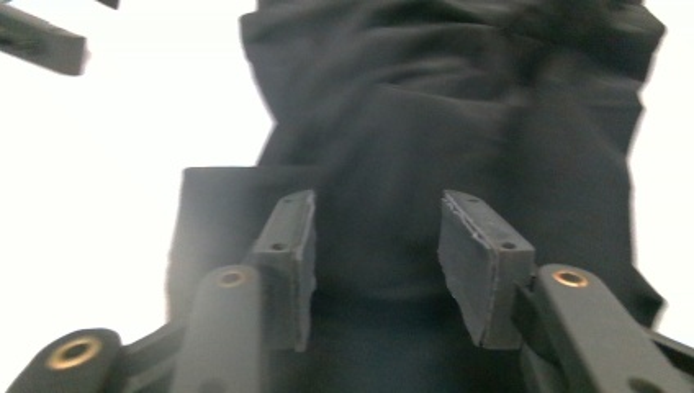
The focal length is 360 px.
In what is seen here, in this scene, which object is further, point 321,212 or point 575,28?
point 575,28

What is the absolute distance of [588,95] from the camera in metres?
0.197

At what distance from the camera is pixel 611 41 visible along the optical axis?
0.708 feet

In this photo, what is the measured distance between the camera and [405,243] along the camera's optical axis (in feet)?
0.487

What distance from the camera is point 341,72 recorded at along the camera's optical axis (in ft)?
0.660

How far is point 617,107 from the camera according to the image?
0.192m

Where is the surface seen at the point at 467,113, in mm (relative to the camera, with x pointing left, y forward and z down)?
(-62, 183, -42)

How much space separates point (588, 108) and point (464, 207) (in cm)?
15.0

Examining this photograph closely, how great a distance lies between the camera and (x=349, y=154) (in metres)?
0.173

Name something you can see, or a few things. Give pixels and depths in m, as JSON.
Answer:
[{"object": "white table", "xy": [115, 148], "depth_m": 0.199}, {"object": "garment", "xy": [442, 115], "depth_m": 0.180}]

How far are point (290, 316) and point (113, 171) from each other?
0.552 ft

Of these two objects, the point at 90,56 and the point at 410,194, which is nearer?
the point at 410,194

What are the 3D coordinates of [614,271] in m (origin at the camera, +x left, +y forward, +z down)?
(-0.105, 0.138, 0.029)

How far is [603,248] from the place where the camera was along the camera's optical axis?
14.5cm

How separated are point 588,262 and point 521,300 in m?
0.097

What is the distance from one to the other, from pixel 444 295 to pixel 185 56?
0.227 meters

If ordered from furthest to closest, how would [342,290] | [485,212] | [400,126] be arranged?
[400,126], [342,290], [485,212]

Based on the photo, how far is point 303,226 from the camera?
83 millimetres
